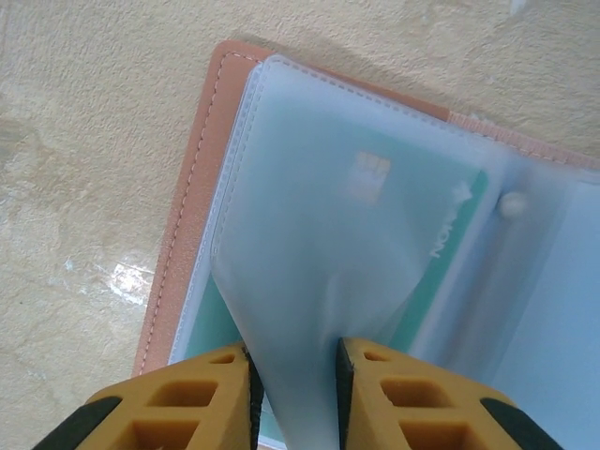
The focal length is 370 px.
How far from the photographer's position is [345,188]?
86 millimetres

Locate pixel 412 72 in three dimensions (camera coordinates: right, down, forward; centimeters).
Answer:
(2.8, -3.7, 9.1)

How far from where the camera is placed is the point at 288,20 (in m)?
0.09

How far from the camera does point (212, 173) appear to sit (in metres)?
0.10

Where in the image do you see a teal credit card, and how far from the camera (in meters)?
[464,230], 0.088 meters

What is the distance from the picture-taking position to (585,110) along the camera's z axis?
3.48 inches

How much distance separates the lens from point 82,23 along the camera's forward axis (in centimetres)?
9.6

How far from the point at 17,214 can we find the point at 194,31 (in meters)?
0.07

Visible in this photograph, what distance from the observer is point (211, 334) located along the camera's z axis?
0.11 meters

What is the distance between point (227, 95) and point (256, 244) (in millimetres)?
40

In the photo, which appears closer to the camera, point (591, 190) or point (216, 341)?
point (591, 190)

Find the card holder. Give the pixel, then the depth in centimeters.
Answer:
(192, 197), 10.0 centimeters

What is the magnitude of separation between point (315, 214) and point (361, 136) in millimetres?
21

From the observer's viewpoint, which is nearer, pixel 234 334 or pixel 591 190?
pixel 591 190

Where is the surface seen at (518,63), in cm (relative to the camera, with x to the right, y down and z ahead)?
(5.3, -3.8, 8.8)

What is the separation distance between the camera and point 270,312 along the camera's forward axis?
0.288ft

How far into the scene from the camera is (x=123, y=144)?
0.10m
